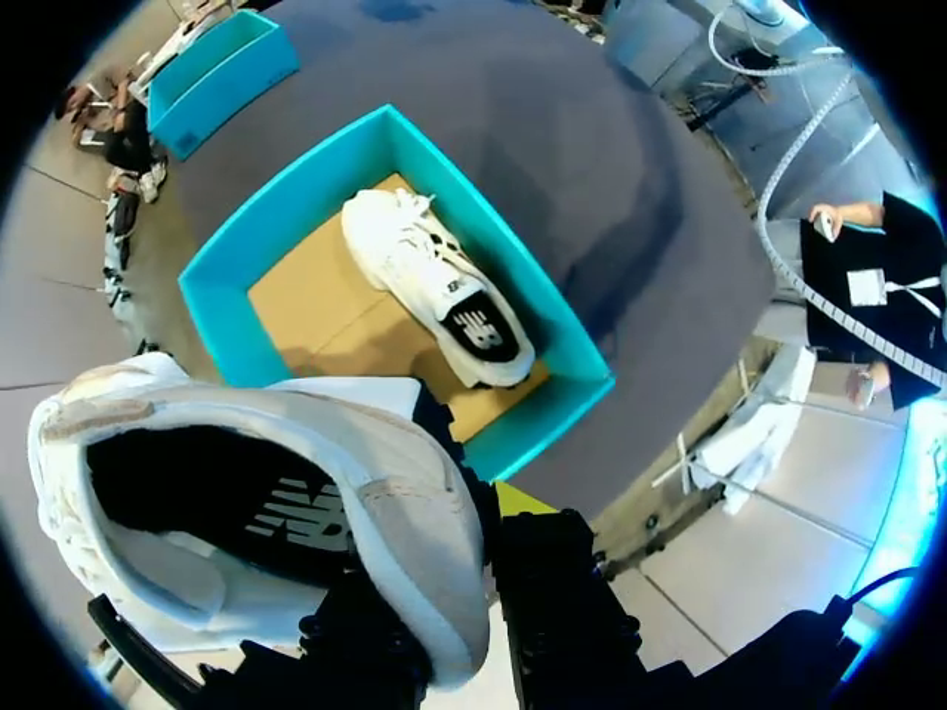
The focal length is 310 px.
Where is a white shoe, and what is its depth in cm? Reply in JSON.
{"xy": [406, 252], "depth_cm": 29.1}
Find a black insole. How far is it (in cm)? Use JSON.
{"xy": [475, 321], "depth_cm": 35.1}
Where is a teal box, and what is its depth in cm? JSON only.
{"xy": [382, 144], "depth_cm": 29.6}
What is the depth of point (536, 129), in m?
0.400
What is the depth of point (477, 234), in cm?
31.3
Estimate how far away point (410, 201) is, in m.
0.304
